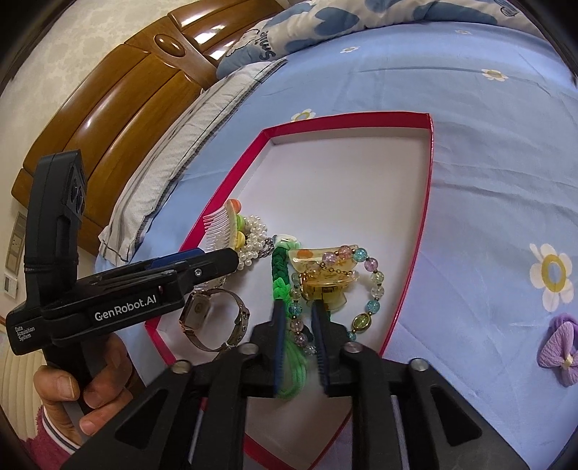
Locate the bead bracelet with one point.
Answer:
(377, 292)

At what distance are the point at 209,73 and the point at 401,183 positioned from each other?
103.5 cm

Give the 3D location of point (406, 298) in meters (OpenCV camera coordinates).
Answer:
(0.067, 0.030, 0.120)

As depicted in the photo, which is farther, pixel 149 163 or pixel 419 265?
pixel 149 163

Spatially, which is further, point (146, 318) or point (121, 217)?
point (121, 217)

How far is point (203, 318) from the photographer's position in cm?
18.6

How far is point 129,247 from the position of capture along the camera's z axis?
367 millimetres

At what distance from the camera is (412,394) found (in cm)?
5.5

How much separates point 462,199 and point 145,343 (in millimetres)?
369

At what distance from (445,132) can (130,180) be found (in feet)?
2.723

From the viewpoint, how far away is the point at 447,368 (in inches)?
3.41

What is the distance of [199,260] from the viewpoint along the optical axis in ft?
0.451

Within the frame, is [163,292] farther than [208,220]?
No

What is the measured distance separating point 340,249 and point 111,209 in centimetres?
86.5

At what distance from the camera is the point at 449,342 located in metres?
0.093

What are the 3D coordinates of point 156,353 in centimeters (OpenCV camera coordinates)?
(-16.1, 12.3, 20.3)

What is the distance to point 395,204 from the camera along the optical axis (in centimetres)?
15.3

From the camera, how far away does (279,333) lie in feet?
0.301
